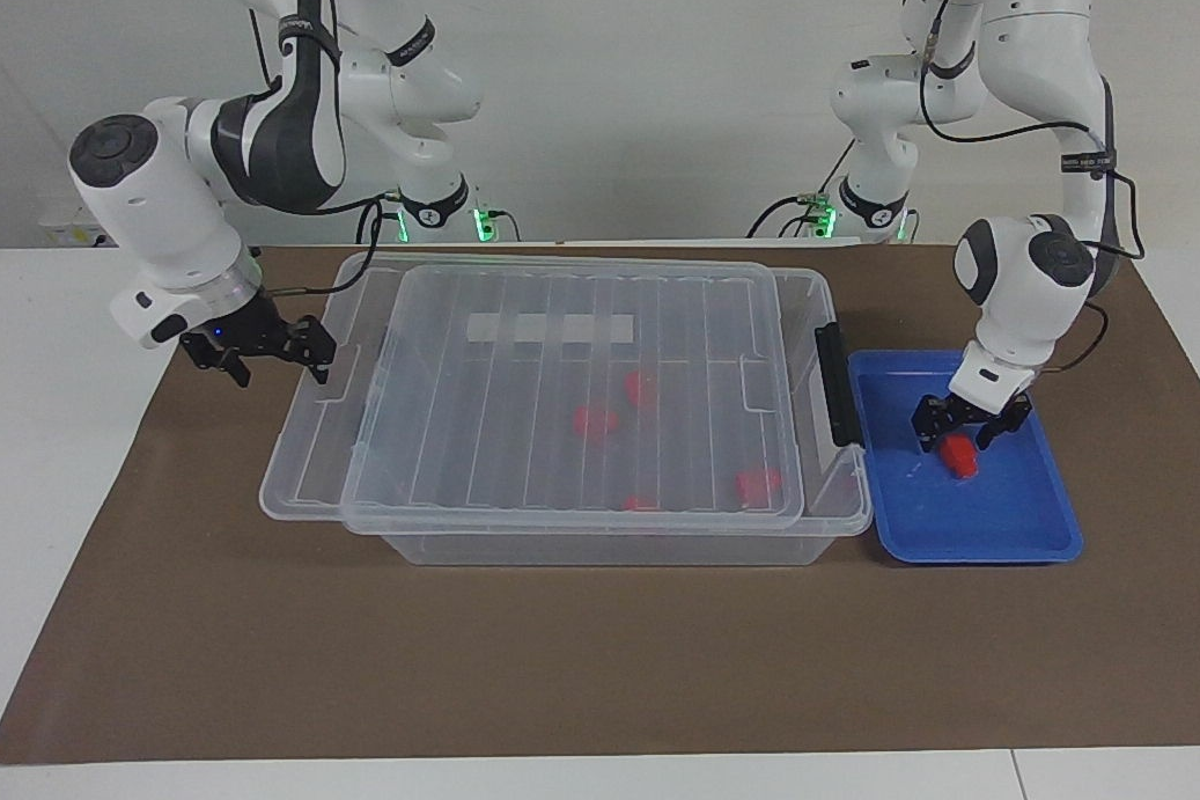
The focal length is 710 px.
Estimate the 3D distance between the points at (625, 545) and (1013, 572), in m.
0.499
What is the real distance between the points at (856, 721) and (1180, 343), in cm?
83.9
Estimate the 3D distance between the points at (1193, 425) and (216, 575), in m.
1.369
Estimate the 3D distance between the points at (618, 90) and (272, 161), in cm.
119.1
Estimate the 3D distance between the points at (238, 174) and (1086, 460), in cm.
110.0
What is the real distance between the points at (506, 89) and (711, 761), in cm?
148.2
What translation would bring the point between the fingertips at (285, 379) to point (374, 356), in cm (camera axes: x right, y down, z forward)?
9.9, -2.9, 2.1
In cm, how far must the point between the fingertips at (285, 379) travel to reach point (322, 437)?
11.0
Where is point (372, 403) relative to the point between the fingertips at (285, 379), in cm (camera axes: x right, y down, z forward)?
11.1, 2.9, -1.6
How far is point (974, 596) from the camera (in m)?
0.892
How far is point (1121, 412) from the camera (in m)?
1.066
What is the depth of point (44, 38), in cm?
152.3
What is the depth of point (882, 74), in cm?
110.7
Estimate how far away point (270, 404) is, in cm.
104.1
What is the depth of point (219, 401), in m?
1.043
